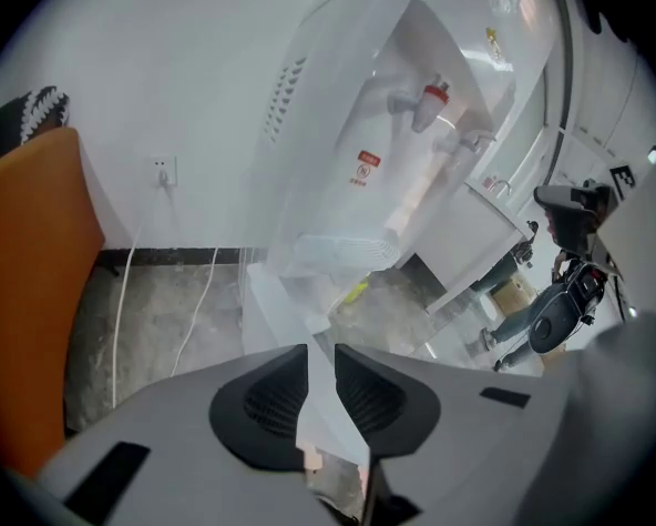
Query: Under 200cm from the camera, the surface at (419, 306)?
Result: yep
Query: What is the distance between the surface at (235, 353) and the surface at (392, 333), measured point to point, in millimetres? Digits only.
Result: 712
